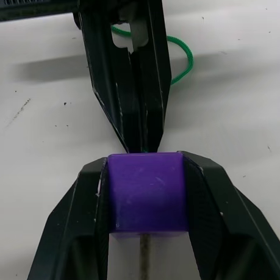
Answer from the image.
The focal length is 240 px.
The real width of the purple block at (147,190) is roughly 2.6 centimeters.
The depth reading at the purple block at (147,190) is 8.2 centimeters.
